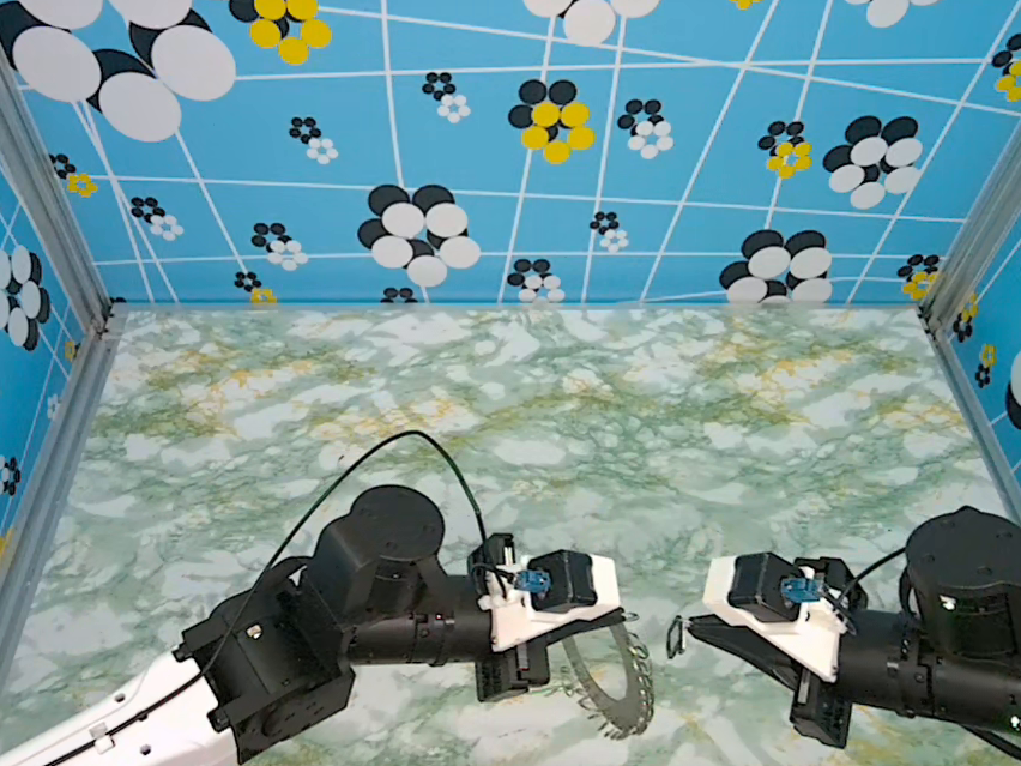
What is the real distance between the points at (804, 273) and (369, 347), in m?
0.609
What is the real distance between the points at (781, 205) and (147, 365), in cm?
85.1
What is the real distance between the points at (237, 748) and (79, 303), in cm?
89.1
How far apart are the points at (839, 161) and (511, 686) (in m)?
0.832
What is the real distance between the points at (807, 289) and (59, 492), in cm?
102.3
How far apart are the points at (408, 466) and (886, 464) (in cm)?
57.6
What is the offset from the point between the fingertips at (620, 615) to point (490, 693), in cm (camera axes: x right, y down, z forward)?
-9.2, 4.0, -4.2
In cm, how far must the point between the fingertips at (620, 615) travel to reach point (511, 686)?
11.2
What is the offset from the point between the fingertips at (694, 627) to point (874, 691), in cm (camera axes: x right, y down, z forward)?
7.7, 0.9, -10.2
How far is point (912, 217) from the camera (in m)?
1.135
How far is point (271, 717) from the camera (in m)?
0.495
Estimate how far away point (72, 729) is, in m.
0.465
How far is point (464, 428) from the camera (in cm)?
110.2
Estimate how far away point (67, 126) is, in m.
1.040
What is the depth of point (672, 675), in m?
0.898
